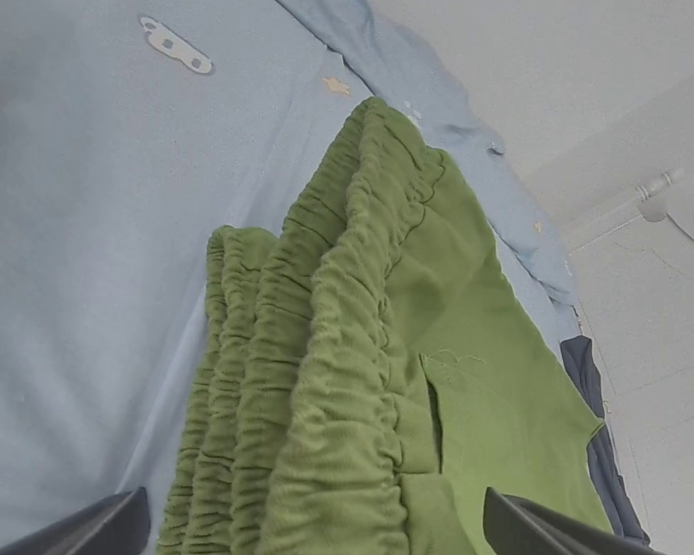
**Is the camera closer to the surface at <73, 141> than to the surface at <310, 15>?**
yep

**Is the camera closer to the surface at <88, 377> than to the surface at <206, 14>?**
yep

**Is the camera closer to the surface at <482, 5> than to the surface at <375, 44>?**
nope

**Work out how far the surface at <73, 141> is from the surface at <88, 377>. I need it in inches. Just the number.**
3.2

**Measure how far the surface at <310, 15> and the surface at <206, 14> are from each other. I need it in inches. Just the number.**
9.1

**How far back from the lens is the surface at <62, 378> in inches? Just the number.**
2.7

